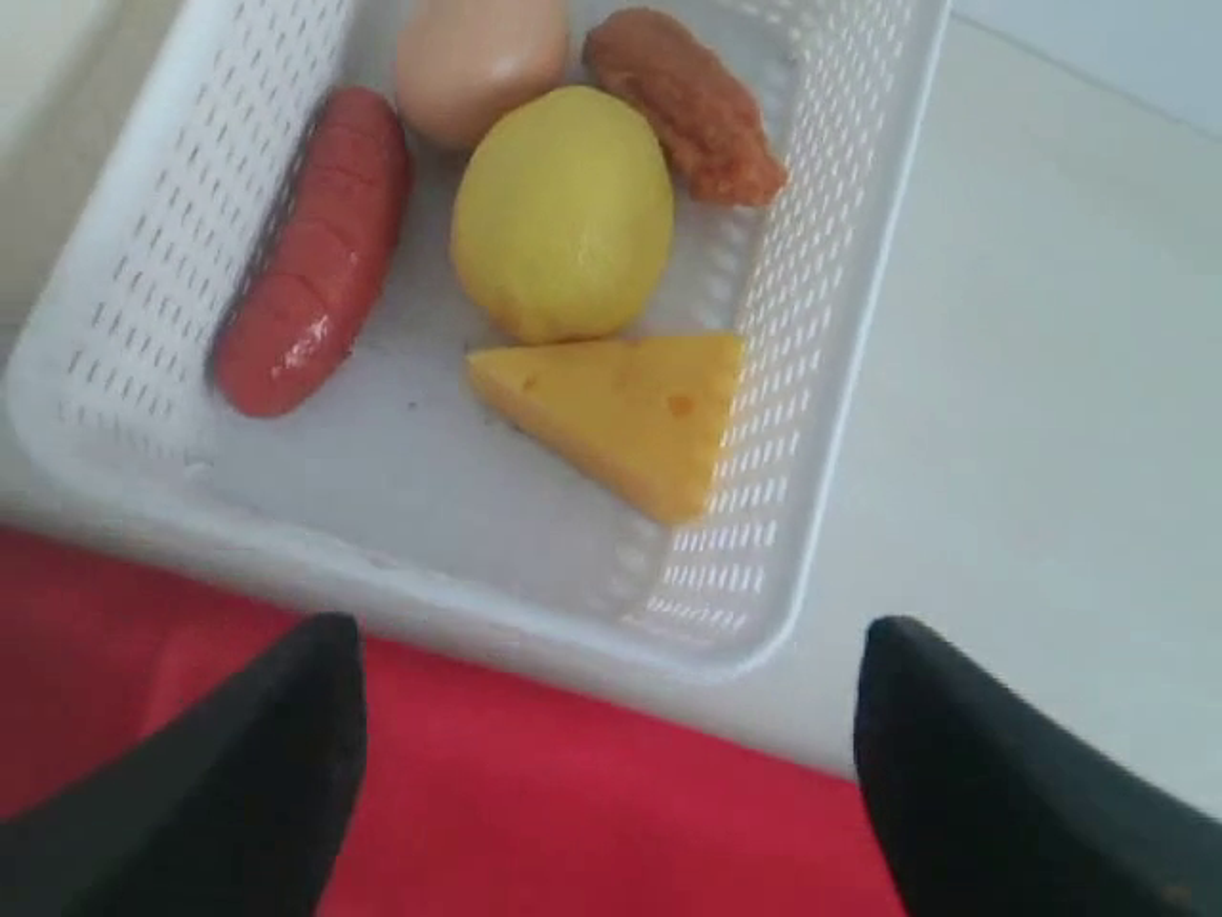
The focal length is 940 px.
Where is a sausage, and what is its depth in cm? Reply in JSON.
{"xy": [298, 319], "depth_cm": 23.3}
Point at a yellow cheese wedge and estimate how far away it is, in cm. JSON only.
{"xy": [634, 411], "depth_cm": 23.8}
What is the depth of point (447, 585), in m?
0.173
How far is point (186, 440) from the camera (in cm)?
24.0
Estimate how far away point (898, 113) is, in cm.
20.6
